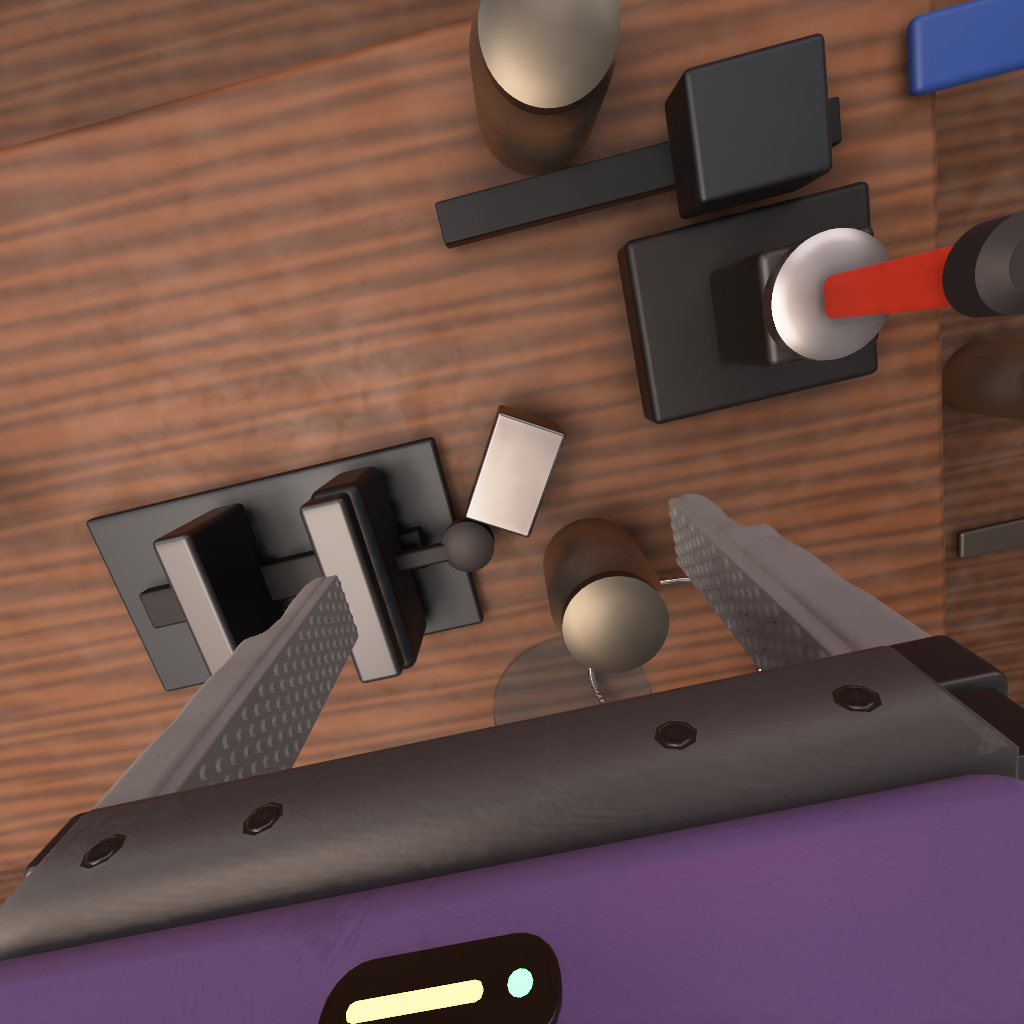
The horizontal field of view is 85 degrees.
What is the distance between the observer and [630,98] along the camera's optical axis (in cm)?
41.6

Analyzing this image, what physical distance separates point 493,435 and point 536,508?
0.221 feet

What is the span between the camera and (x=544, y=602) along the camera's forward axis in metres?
0.53

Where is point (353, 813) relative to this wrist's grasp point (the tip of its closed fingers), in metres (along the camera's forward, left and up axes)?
(-0.120, 0.017, -0.016)

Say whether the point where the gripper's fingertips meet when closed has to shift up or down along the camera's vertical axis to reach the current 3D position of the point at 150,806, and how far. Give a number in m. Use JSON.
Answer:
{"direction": "down", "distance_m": 0.020}

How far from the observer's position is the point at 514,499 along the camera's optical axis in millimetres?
440

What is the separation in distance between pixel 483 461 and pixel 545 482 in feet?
0.17

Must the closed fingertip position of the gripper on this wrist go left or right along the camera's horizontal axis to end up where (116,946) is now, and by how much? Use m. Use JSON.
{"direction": "left", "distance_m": 0.038}

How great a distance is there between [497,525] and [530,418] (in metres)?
0.09

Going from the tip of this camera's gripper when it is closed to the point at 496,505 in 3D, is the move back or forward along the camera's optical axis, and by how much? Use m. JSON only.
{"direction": "forward", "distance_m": 0.256}

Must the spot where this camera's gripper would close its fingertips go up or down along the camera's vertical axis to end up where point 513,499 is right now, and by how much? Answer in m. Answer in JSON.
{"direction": "up", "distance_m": 0.029}

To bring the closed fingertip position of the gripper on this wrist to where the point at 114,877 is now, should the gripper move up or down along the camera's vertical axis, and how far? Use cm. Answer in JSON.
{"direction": "down", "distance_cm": 2.3}

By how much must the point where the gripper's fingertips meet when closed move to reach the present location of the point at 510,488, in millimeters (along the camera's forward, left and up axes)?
(253, 0, 38)

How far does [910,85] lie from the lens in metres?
0.41

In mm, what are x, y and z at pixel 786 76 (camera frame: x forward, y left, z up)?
(350, -173, 274)

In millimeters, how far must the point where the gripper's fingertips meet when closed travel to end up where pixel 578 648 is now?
238

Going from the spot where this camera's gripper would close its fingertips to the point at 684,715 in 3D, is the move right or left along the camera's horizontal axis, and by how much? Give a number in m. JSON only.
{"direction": "right", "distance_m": 0.022}

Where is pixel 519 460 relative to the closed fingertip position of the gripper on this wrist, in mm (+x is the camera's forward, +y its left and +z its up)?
(246, -7, 59)

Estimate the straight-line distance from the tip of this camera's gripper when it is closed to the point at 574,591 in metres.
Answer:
0.22

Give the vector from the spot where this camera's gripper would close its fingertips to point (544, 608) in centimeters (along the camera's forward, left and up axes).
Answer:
(34.7, -3.2, -7.3)
